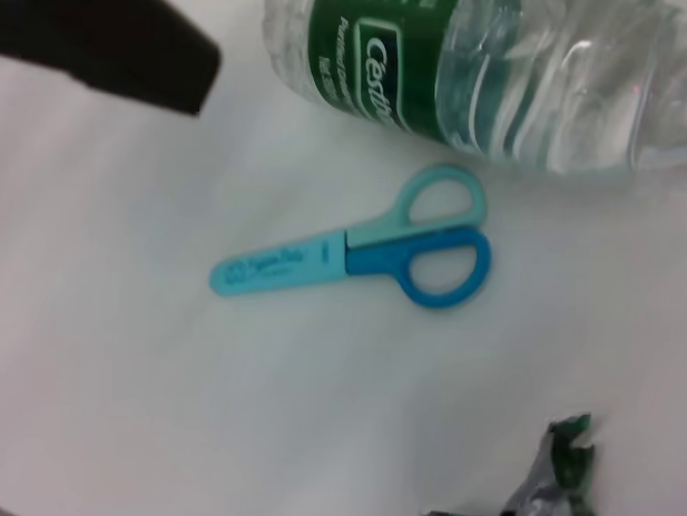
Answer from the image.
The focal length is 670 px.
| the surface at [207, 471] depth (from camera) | 10 inches |
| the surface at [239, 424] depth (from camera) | 10 inches |
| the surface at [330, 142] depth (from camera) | 11 inches |
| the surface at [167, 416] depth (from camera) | 11 inches |
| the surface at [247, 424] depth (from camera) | 10 inches |
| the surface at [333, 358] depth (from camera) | 10 inches |
